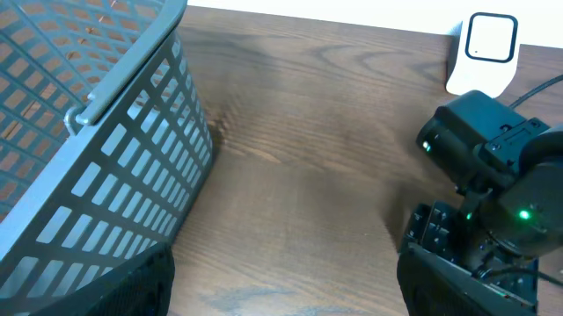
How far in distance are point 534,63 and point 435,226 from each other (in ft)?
1.503

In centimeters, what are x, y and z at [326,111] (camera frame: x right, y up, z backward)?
(7.7, 8.5, -51.1)

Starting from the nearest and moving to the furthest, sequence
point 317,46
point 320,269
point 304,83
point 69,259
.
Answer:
point 69,259, point 320,269, point 304,83, point 317,46

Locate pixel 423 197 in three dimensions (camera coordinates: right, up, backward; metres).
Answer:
(0.211, -0.058, -0.428)

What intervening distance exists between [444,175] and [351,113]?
18.0 centimetres

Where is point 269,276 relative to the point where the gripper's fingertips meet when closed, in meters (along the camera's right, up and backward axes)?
(-0.018, -0.130, -0.300)

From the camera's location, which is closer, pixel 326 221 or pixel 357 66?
pixel 326 221

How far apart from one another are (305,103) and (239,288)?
32.5 cm

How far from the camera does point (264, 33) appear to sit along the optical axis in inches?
24.15

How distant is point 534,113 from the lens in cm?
47.9

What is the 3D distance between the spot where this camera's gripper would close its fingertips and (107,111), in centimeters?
16.6

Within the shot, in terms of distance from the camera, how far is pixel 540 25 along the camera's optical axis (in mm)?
511

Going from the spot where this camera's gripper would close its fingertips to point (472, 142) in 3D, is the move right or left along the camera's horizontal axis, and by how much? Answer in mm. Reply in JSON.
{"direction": "right", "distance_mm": 148}

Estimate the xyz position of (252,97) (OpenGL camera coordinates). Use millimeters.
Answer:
(-59, 114, -537)

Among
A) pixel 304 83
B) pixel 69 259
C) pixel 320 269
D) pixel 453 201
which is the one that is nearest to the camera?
pixel 69 259

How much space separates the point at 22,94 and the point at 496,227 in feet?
1.842

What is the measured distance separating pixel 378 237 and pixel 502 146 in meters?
0.237

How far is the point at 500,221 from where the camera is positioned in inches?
8.33

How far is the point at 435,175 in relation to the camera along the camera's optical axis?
0.442 meters

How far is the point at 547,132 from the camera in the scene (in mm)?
171

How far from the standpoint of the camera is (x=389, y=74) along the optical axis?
54.0 centimetres

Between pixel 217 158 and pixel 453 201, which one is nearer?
pixel 453 201

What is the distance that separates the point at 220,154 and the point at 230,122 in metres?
0.065

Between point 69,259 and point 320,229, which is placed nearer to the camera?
point 69,259

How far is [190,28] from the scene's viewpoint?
64.0cm

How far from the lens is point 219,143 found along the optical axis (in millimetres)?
497

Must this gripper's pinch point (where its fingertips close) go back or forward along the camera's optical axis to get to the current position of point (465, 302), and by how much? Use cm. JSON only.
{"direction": "back", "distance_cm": 3.3}
